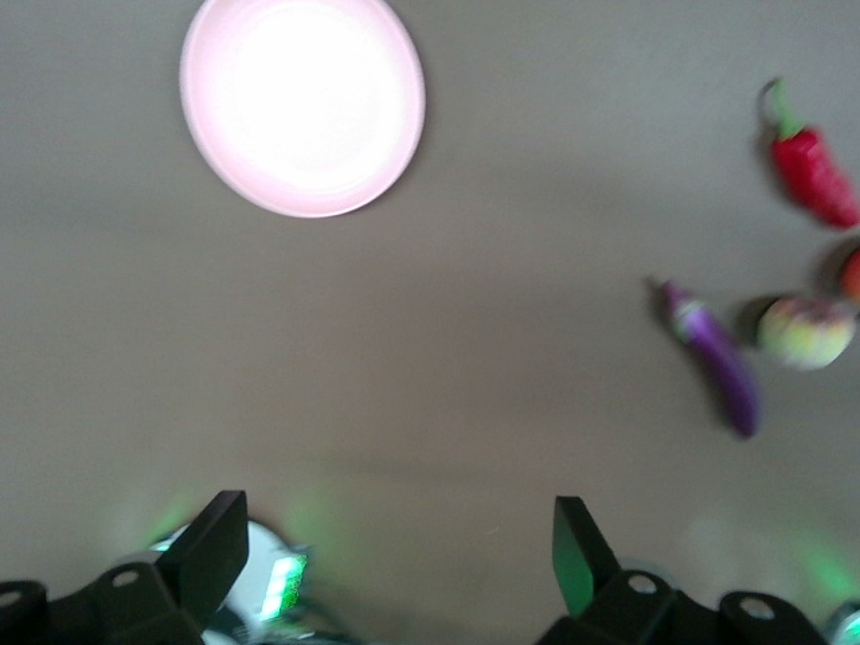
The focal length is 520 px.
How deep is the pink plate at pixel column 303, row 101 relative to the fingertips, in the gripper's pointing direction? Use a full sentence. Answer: In the gripper's forward direction, the gap from the tips to the pink plate at pixel column 303, row 101 measures 0.31 m.
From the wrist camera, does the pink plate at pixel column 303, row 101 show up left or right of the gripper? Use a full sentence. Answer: Relative to the gripper, the pink plate at pixel column 303, row 101 is on the left.
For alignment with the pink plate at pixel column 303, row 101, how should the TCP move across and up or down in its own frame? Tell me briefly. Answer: You'd move 0.11 m left and 0.24 m up.
